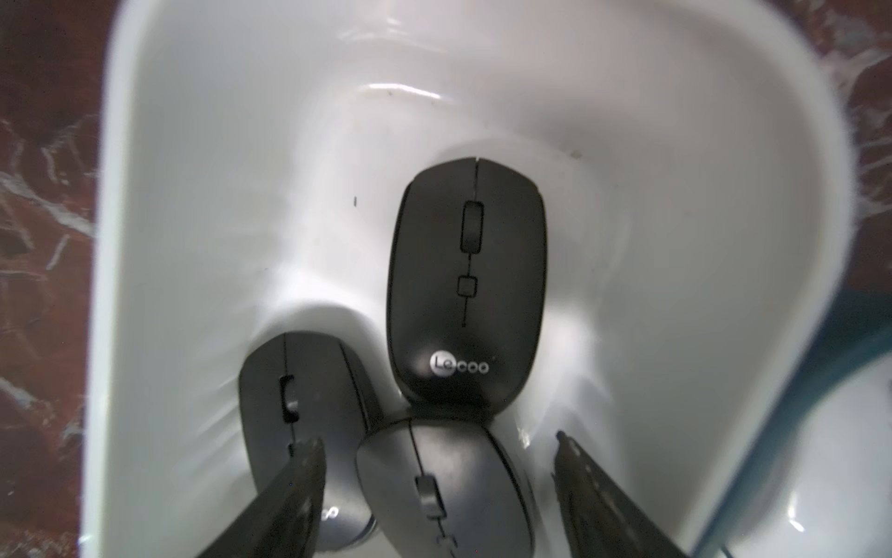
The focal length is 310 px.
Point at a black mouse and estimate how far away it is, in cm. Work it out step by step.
Pixel: (443, 488)
Edge pixels: (362, 488), (516, 488)
Apparent size = 516 - 362 = 154 px
Real size ≈ 5.5 cm
Distance = focal length × real size / apparent size = 310 × 5.5 / 154 = 11.1 cm
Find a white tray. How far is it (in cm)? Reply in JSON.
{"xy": [193, 144], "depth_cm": 8.9}
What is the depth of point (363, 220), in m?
0.14
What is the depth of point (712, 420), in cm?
7.8
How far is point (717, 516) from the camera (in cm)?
7.6
